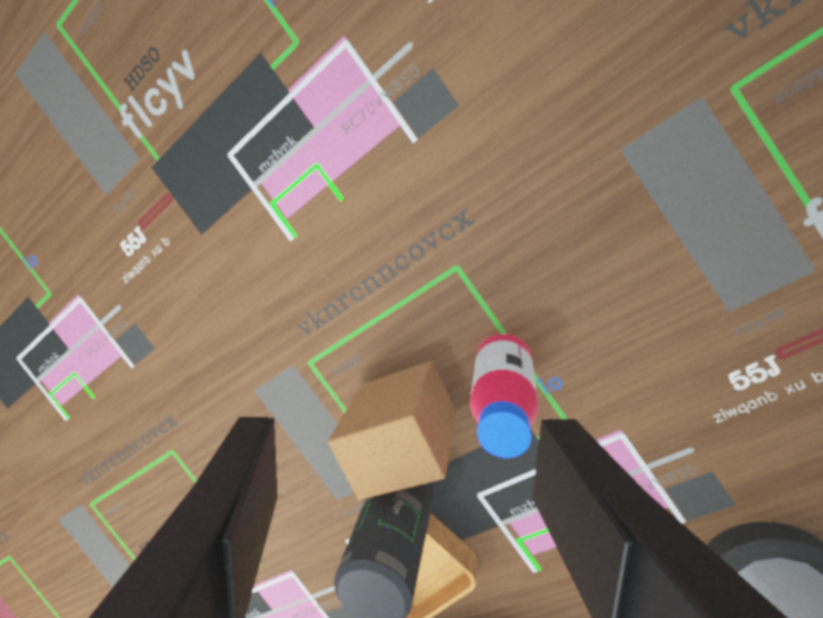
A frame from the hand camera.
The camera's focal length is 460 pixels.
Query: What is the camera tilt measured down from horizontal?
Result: 69 deg
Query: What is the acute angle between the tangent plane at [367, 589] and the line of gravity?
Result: 90 deg
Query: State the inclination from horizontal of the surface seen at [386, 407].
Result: 90 deg
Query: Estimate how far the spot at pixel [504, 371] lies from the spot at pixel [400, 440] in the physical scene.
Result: 8.4 cm
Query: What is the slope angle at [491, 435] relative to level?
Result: 0 deg
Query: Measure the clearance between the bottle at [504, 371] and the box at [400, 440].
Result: 3.4 cm
